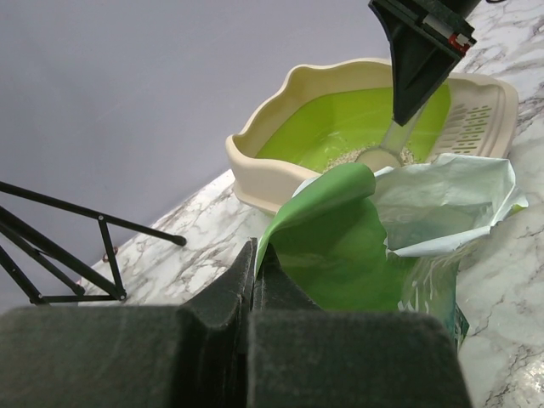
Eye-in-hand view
how far away is the point at (x=277, y=64) from the camera in this shot
No need to be exact. 690 mm.
Tell me the distance from the viewpoint to the point at (x=447, y=314). No need to be exact. 215 mm.
Is the separation between the point at (x=201, y=44) and the camera under 970 mm? Yes.
How far off is the point at (x=256, y=36) from whoever took this picture? No need to be exact. 647 mm.
Tell me how far into the scene the point at (x=205, y=247) sits, measured from the camera. No need to be exact. 601 mm.
What's the camera's distance to the point at (x=38, y=31)? No need to be exact. 522 mm.
So how far is the point at (x=277, y=64) from the point at (x=447, y=314)? No need to be exact. 611 mm.
